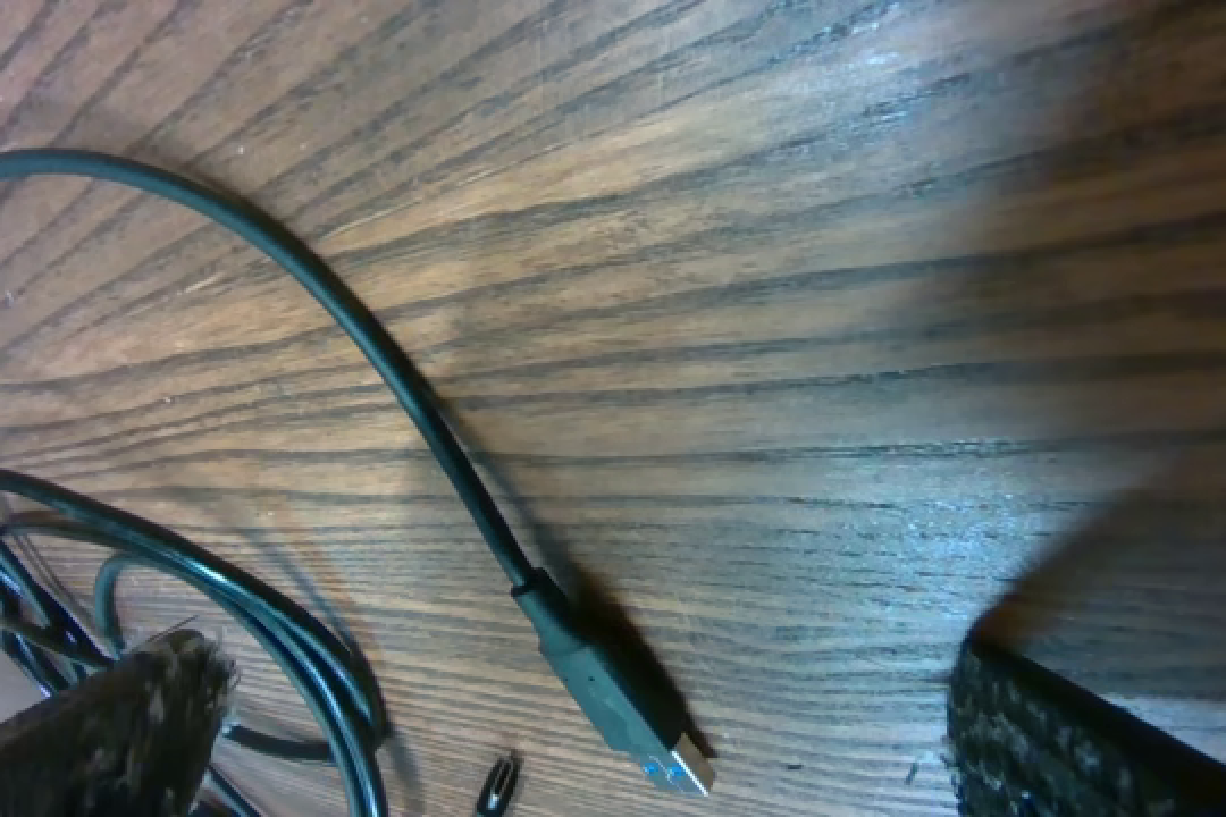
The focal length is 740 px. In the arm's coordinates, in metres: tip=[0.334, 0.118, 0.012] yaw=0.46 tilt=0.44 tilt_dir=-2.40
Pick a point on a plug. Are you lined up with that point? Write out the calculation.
Plug: pixel (636, 716)
Going straight down, the gripper lands at: (657, 564)
Error right in the image ≈ 0.001 m
Error up in the image ≈ -0.025 m
Image right, in the arm's axes = (cos(yaw), sin(yaw)) = (cos(0.46), sin(0.46)) = (0.896, 0.444)
Image up, in the arm's axes = (-sin(yaw), cos(yaw)) = (-0.444, 0.896)
Move = error right × image right + error up × image up = 0.001 × (0.896, 0.444) + (-0.025) × (-0.444, 0.896) = (0.012, -0.022) m
New position = tip + move = (0.334, 0.118) + (0.012, -0.022) = (0.346, 0.096) m
Distance to move = √(0.012² + (-0.022)²) = 0.025 m
Lined up (within 0.02 m)? 0.025 ≥ 0.02, so no
